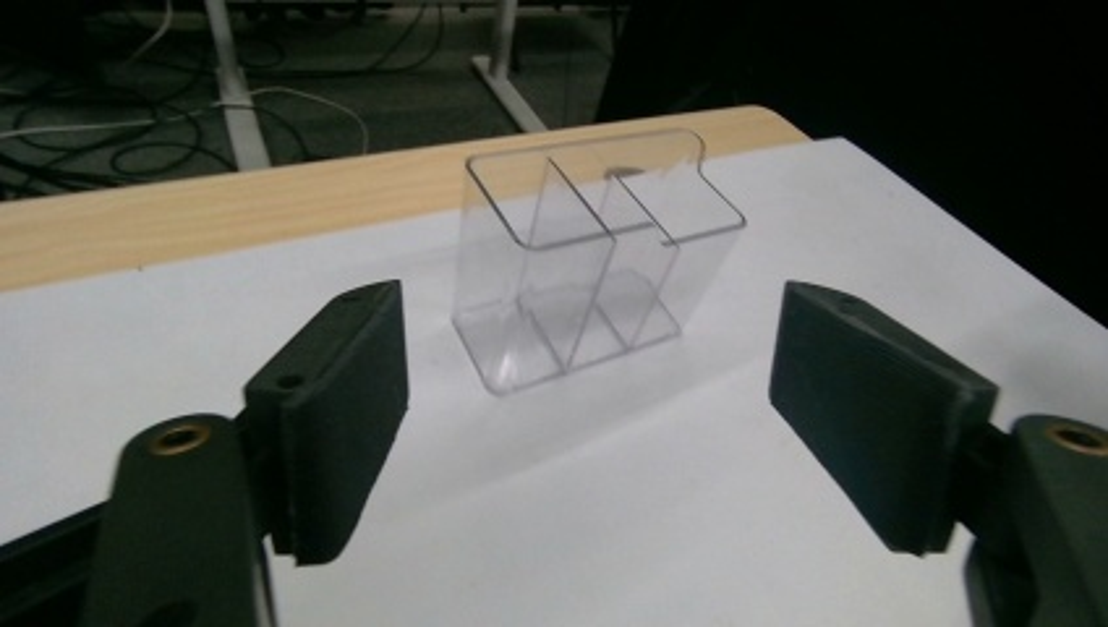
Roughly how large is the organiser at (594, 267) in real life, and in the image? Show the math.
Physical size ≈ 14.3 cm
Edges: (455, 287), (723, 197)
Apparent size = √((723 − 455)² + (287 − 197)²) = 283 px
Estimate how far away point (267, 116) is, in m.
1.454
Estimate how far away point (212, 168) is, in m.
1.294
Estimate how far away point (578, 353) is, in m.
0.295
